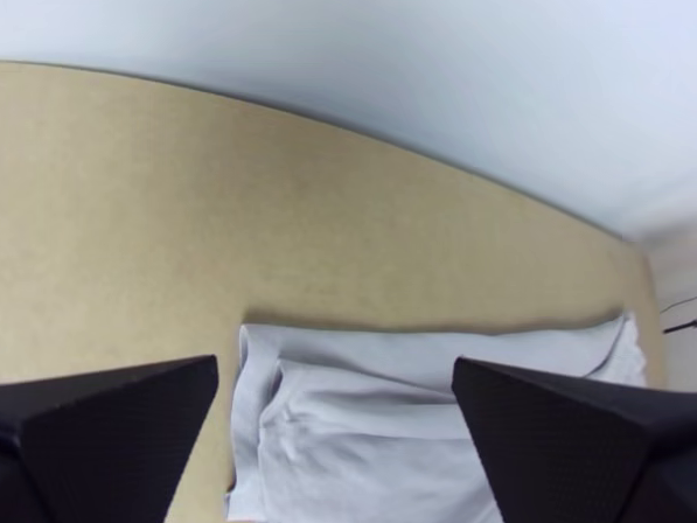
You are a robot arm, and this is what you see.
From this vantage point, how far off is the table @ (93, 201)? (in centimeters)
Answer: Approximately 20.7 cm.
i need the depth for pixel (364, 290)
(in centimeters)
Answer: Approximately 29.7 cm.
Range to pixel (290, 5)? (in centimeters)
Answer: Approximately 22.0 cm.
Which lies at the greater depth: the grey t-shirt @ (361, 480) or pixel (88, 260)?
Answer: The grey t-shirt @ (361, 480).
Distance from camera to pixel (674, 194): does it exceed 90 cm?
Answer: Nope.
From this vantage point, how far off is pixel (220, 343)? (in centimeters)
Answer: Approximately 22.9 cm.
